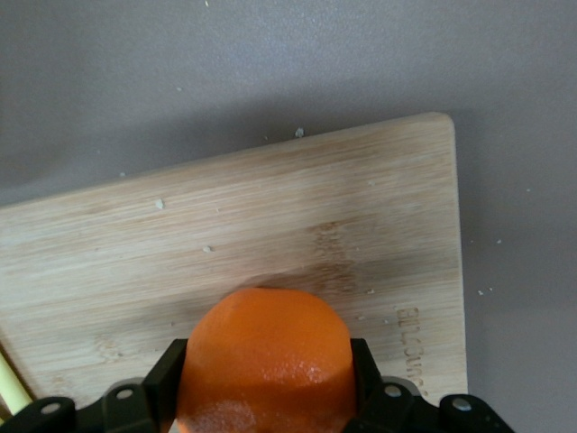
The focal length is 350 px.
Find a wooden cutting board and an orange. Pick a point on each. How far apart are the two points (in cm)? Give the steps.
Wooden cutting board: at (343, 216), depth ≈ 14.4 cm
Orange: at (269, 360), depth ≈ 11.4 cm
Gap across the image ≈ 5.6 cm
Depth gap = 14.4 - 11.4 = 3.0 cm
Distance = √(gap across the image² + depth gap²) = √(5.6² + 3.0²) = 6.4 cm
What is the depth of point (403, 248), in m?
0.148
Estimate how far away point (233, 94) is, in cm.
14.0
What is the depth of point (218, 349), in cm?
12.0
